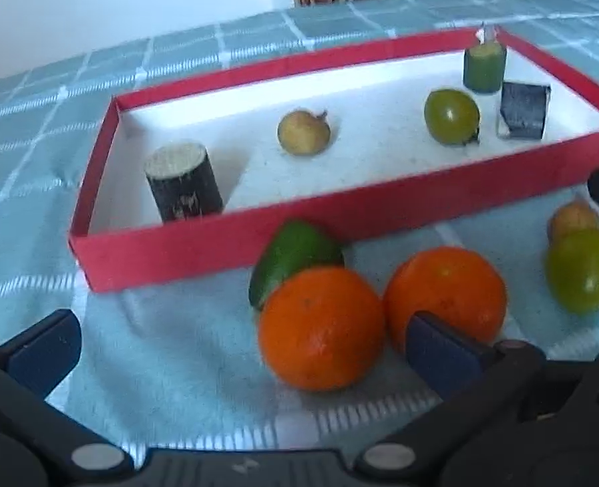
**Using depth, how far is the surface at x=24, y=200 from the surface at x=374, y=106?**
10.1 inches

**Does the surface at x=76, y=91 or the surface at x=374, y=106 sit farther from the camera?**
the surface at x=76, y=91

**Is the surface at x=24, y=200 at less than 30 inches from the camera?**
yes

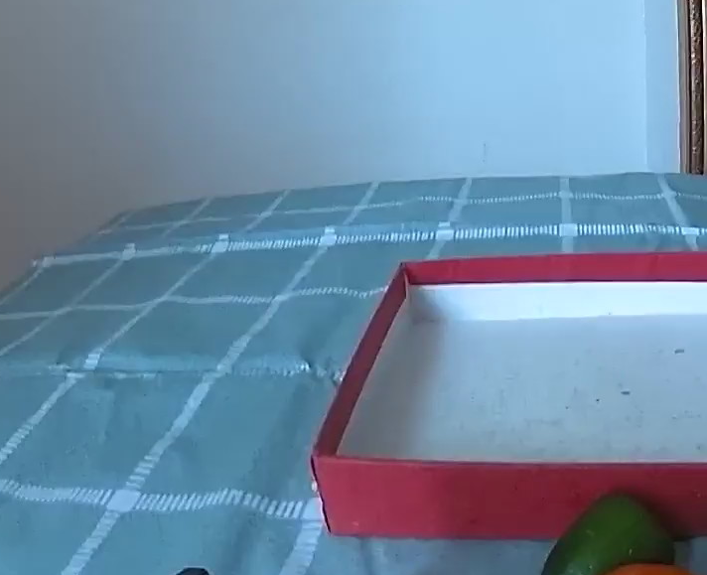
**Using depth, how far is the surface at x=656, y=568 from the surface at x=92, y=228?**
36.1 inches

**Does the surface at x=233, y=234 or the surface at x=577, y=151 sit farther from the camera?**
the surface at x=577, y=151

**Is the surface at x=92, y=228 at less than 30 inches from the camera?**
no

